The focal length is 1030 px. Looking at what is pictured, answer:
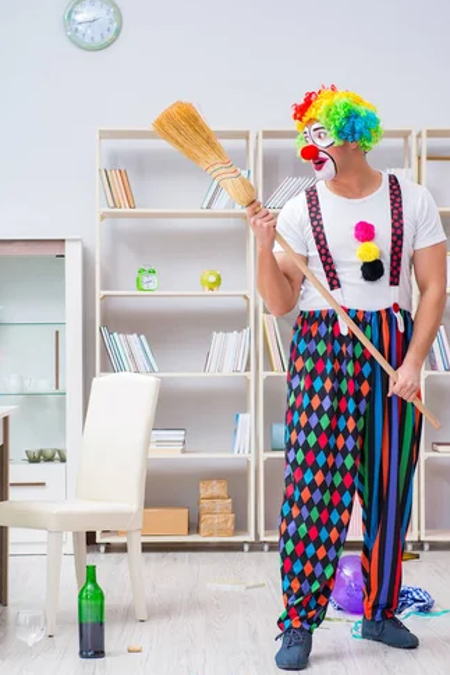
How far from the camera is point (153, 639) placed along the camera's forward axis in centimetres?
300

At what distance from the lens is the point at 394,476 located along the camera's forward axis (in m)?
2.80

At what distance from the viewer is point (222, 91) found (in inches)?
195

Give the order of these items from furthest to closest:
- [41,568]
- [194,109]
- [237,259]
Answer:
[237,259] > [41,568] > [194,109]

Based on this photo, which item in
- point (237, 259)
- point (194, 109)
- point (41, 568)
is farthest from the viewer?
point (237, 259)

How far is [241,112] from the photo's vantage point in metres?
4.96

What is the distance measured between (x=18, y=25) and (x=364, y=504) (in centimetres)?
316

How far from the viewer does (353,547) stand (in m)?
4.73

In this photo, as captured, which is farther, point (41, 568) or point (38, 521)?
point (41, 568)

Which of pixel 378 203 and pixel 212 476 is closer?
pixel 378 203

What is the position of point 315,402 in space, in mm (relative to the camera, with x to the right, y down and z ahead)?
(242, 175, 2757)

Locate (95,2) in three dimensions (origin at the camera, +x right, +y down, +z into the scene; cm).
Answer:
(-61, -159, 492)

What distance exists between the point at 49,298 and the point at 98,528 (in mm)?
1743

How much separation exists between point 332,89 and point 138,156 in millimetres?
2252

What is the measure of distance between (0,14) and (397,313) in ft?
9.93

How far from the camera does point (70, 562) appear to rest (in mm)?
4356

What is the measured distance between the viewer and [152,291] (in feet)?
15.3

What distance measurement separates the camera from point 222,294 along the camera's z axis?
4.61 metres

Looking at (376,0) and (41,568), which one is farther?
(376,0)

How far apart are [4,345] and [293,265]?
2.23 m

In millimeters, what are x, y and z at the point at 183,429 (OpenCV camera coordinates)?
(-194, 426, 4778)

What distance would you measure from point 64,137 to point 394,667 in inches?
124

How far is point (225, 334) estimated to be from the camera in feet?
15.3
